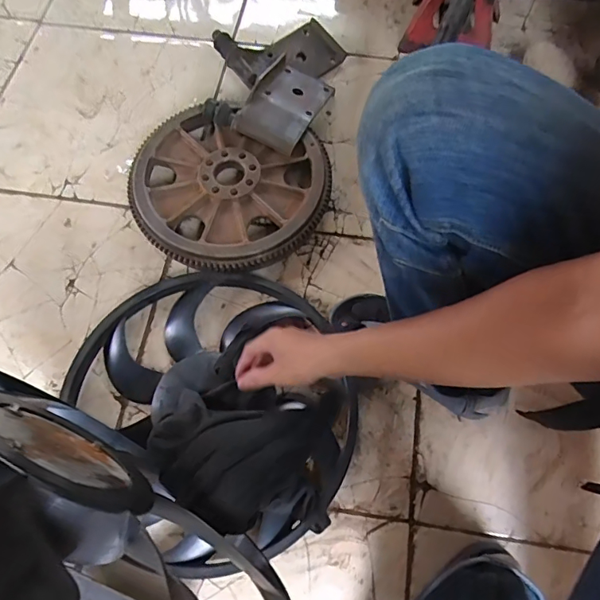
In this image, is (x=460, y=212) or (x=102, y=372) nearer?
(x=460, y=212)

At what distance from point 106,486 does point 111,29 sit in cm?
91.8

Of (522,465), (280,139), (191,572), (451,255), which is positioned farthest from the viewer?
(280,139)

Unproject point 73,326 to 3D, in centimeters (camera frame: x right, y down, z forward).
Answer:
(-33.6, 4.0, 69.9)

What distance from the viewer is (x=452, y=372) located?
0.379 meters

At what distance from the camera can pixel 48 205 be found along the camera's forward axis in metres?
0.777

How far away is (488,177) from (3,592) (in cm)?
34.5

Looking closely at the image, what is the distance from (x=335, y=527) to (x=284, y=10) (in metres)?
0.914

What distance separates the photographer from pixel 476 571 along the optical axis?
0.478 m

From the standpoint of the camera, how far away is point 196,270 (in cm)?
72.5

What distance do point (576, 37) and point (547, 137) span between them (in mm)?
856

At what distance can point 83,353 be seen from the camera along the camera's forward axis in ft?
2.224

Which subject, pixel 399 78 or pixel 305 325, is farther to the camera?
pixel 305 325

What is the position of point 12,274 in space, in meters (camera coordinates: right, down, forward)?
(-0.448, -0.040, 0.733)

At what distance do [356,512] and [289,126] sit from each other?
588 mm

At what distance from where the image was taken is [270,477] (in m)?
0.487

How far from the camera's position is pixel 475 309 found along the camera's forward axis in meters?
0.356

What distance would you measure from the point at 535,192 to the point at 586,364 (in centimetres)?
11.5

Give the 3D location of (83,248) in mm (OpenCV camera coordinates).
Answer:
(-344, -82, 751)

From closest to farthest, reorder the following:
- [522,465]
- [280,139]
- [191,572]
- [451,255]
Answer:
[451,255], [191,572], [522,465], [280,139]

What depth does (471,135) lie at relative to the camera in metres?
0.284

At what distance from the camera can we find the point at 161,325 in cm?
70.4

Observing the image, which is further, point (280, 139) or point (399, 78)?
point (280, 139)
